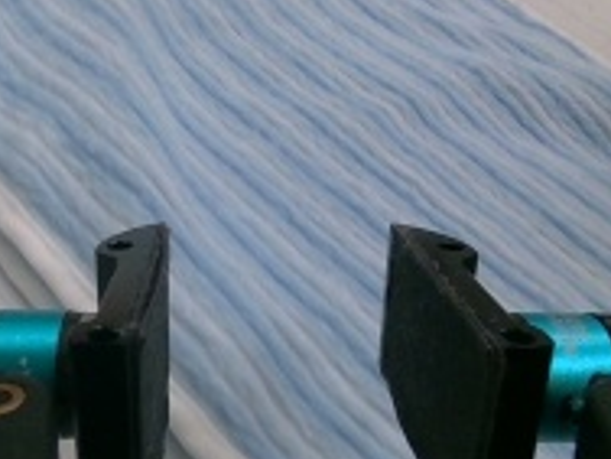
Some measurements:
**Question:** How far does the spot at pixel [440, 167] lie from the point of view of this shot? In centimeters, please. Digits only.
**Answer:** 23.7

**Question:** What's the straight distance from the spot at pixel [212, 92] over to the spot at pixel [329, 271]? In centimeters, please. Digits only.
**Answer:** 7.5

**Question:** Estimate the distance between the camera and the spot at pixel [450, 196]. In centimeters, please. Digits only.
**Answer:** 22.8

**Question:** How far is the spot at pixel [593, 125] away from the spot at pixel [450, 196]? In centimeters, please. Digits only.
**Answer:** 8.3

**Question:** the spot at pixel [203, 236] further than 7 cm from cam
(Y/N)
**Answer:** Y

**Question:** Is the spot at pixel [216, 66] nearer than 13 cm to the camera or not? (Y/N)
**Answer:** N

